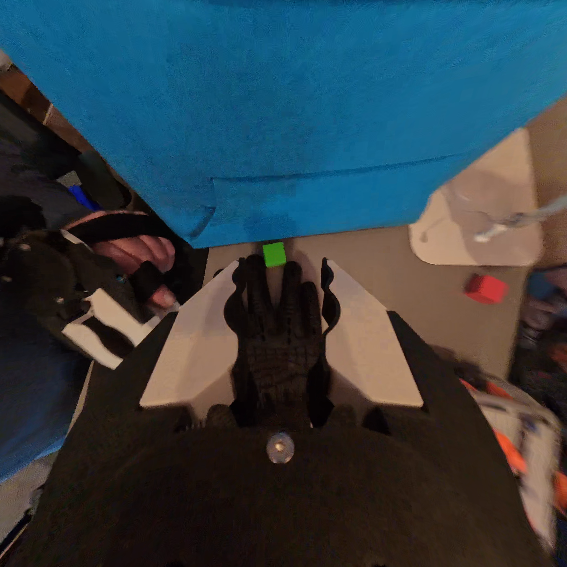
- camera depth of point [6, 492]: 120.6 centimeters
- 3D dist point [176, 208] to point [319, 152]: 11.4 centimeters
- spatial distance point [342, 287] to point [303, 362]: 18.6 centimeters
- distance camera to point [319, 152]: 13.5 centimeters
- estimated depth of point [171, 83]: 9.1 centimeters
